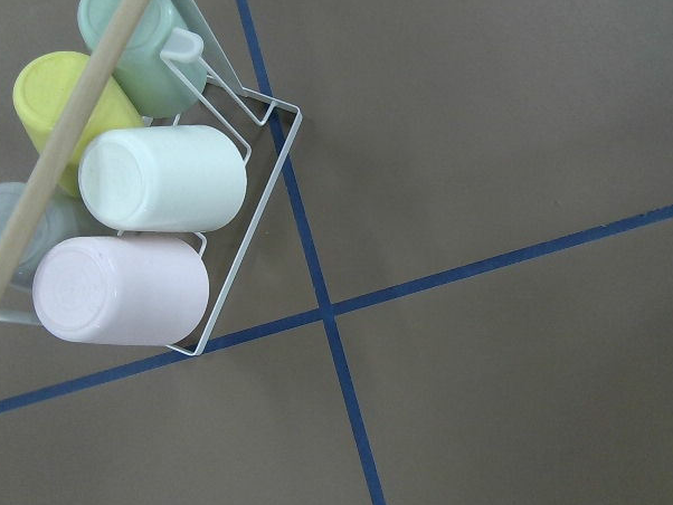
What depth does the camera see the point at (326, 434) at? 41.2 cm
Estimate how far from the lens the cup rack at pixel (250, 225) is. 44.6 cm
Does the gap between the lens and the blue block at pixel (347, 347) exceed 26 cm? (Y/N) I don't see a blue block.
